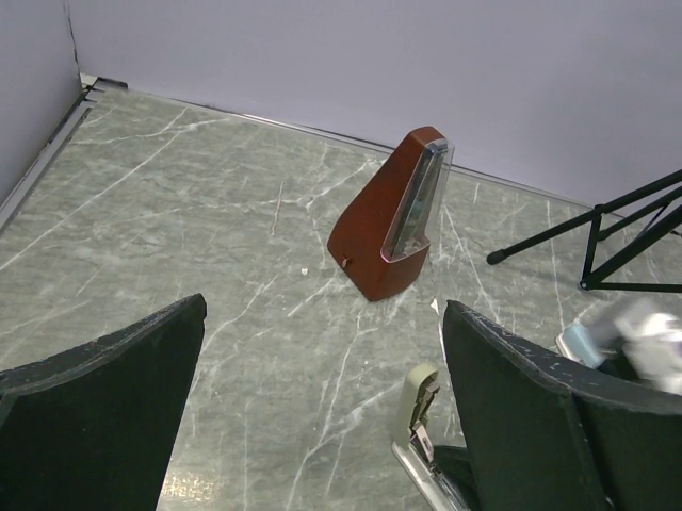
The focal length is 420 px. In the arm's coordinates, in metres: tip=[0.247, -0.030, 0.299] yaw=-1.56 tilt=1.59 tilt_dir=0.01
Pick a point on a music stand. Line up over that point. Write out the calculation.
Music stand: at (666, 223)
Going straight down, the gripper lands at: (232, 483)
Error right in the picture ≈ 0.360 m
Error up in the picture ≈ 0.210 m
Picture right, in the arm's axes = (cos(yaw), sin(yaw)) = (cos(-1.56), sin(-1.56)) = (0.011, -1.000)
Picture up, in the arm's axes = (-sin(yaw), cos(yaw)) = (1.000, 0.011)
Move = error right × picture right + error up × picture up = 0.360 × (0.011, -1.000) + 0.210 × (1.000, 0.011) = (0.214, -0.358) m
Goal = tip + move = (0.247, -0.030) + (0.214, -0.358) = (0.461, -0.388) m
Length of the move = √(0.214² + (-0.358)²) = 0.417 m
Lined up already (within 0.02 m)? 0.417 ≥ 0.02, so no
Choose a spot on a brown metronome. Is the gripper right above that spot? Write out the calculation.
Brown metronome: at (379, 244)
Going straight down, the gripper lands at: (232, 483)
Error right in the picture ≈ 0.116 m
Error up in the picture ≈ 0.238 m
Picture right, in the arm's axes = (cos(yaw), sin(yaw)) = (cos(-1.56), sin(-1.56)) = (0.011, -1.000)
Picture up, in the arm's axes = (-sin(yaw), cos(yaw)) = (1.000, 0.011)
Move = error right × picture right + error up × picture up = 0.116 × (0.011, -1.000) + 0.238 × (1.000, 0.011) = (0.239, -0.113) m
Goal = tip + move = (0.247, -0.030) + (0.239, -0.113) = (0.486, -0.143) m
Length of the move = √(0.239² + (-0.113)²) = 0.264 m
Lined up (within 0.02 m)? 0.264 ≥ 0.02, so no
